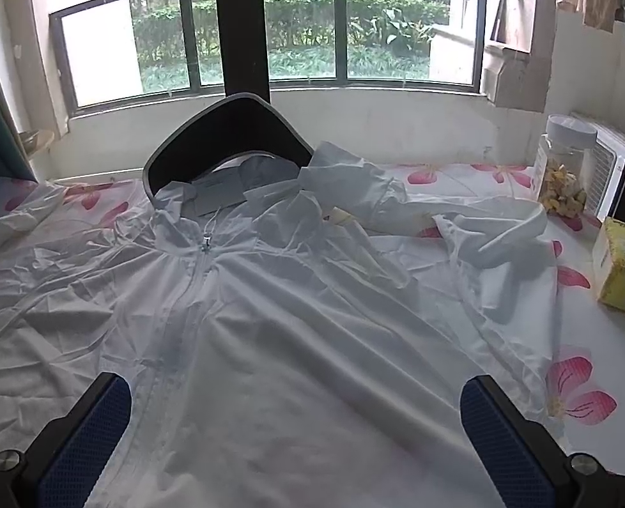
- Euclidean distance the spot at pixel (519, 473) to the white jacket at (275, 375): 20.7 cm
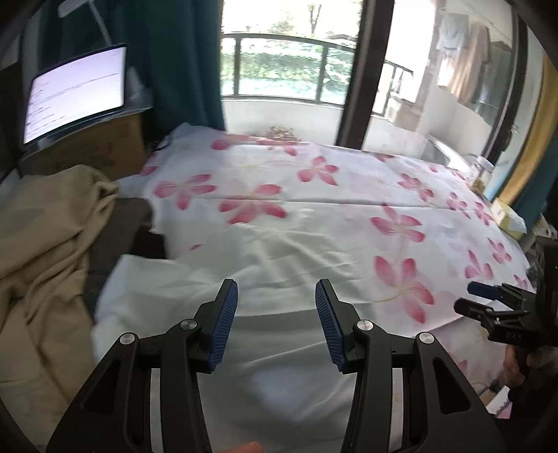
- Euclidean distance the white garment at (273, 337) to the spot at pixel (229, 269): 6.4 cm
